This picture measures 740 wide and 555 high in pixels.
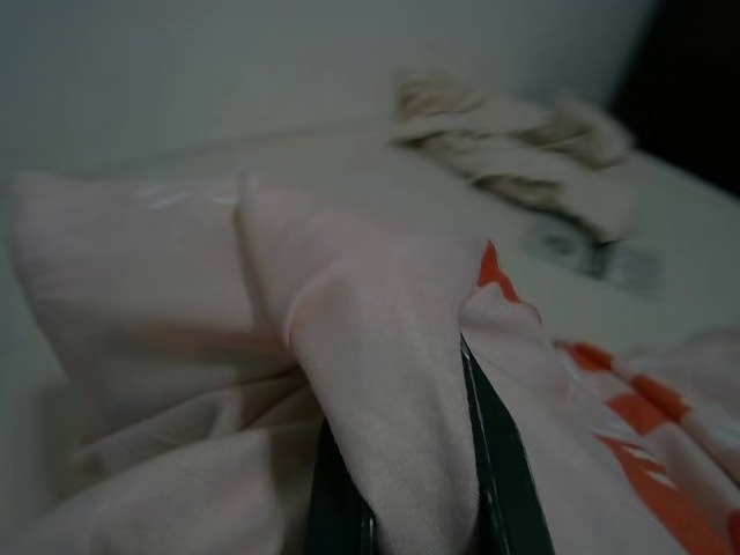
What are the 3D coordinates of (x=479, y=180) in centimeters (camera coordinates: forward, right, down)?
(89.0, 19.6, -17.7)

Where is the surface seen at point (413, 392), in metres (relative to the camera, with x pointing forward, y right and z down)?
(0.066, 0.005, 0.016)

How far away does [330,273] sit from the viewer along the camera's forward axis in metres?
0.082

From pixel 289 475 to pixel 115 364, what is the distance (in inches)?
2.56

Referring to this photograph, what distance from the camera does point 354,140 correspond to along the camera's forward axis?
3.191 feet

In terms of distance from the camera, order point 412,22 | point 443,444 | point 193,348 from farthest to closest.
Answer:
1. point 412,22
2. point 193,348
3. point 443,444

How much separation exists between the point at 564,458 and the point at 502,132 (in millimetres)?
949

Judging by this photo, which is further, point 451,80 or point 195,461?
point 451,80

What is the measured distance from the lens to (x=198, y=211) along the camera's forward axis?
13.1 centimetres

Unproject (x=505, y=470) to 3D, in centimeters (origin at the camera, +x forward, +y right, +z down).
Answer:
(6.5, 1.8, 2.7)

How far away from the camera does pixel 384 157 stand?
927 mm

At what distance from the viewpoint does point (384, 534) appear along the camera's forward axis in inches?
2.38

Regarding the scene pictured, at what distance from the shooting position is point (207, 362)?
0.369 feet

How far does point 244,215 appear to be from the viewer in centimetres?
11.9

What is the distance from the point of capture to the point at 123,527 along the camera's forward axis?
0.238ft

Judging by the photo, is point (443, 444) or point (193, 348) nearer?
point (443, 444)

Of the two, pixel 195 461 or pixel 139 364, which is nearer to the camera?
pixel 195 461

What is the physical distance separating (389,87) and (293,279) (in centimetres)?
103.5

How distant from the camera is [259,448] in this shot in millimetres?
86

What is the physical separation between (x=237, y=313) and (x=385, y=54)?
0.996 m

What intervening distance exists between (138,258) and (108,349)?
0.024 m

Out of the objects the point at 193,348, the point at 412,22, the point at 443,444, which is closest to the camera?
the point at 443,444
